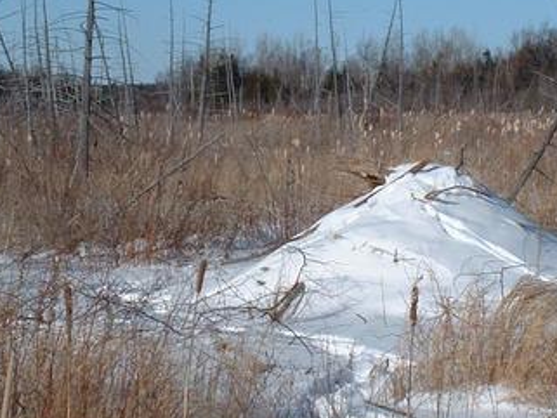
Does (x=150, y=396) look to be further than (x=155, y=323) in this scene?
No

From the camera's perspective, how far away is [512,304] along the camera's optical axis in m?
4.36

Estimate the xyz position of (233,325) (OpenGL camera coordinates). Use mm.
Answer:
(-205, -535, -5067)

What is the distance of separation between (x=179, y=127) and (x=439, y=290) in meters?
6.78

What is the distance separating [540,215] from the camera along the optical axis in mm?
8077

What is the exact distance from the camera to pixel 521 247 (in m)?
5.52

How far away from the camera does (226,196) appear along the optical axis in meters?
8.13

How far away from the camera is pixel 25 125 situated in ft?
34.2

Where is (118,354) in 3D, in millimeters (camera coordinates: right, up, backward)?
(-505, -464, -3541)

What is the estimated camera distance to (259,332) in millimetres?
4762

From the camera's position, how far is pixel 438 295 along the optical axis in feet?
16.7

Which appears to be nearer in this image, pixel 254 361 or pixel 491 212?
pixel 254 361

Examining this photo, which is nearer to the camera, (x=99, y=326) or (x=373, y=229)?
(x=99, y=326)

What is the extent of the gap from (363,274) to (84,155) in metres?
3.36

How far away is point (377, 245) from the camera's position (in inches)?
222

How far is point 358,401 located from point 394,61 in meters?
21.2

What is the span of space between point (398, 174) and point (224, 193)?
2.34 m

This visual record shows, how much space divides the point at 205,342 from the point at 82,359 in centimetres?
125

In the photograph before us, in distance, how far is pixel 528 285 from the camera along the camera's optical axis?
4.63m

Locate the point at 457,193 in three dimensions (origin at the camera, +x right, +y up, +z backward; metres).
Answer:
(0.99, 0.09, -5.97)

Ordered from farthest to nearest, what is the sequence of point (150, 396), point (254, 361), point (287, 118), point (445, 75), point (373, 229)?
point (445, 75), point (287, 118), point (373, 229), point (254, 361), point (150, 396)

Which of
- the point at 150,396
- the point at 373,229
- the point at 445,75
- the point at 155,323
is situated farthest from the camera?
the point at 445,75

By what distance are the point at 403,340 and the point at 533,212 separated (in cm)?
392
